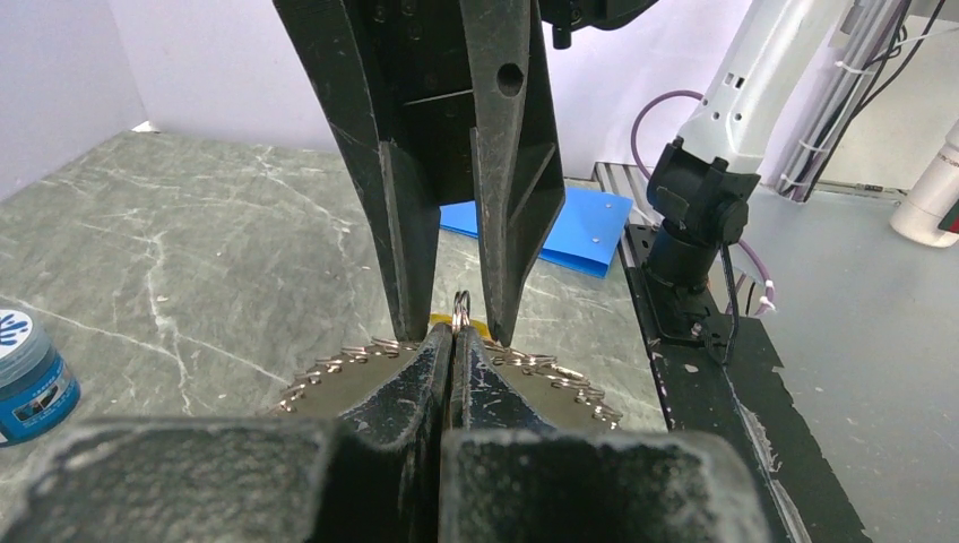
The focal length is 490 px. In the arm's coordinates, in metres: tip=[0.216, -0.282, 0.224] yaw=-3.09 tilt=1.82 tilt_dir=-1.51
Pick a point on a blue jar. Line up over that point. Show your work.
Blue jar: pixel (37, 384)
Where the gripper would land: below the image
Error right in the image ≈ -0.278 m
Error up in the image ≈ 0.101 m
Image right, in the arm's axes = (cos(yaw), sin(yaw)) = (cos(-3.09), sin(-3.09)) = (-0.999, -0.052)
Image up, in the arm's axes = (-sin(yaw), cos(yaw)) = (0.052, -0.999)
Move = error right × image right + error up × image up = -0.278 × (-0.999, -0.052) + 0.101 × (0.052, -0.999) = (0.283, -0.086) m
Target = tip + move = (0.216, -0.282) + (0.283, -0.086) = (0.499, -0.368) m
Distance to move = √(0.283² + (-0.086)²) = 0.296 m
Lined up before moving (within 0.02 m)? 0.296 ≥ 0.02, so no
